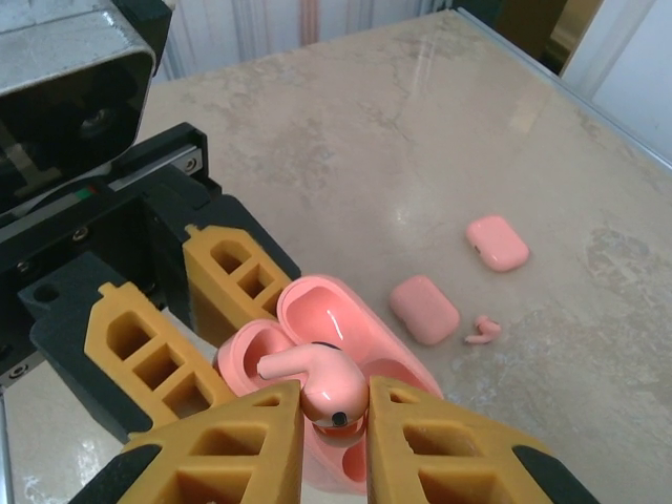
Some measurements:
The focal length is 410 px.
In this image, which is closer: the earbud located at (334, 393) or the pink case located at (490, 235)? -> the earbud
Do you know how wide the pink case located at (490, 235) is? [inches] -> 2.3 in
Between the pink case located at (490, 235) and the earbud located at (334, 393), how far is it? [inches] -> 14.1 in
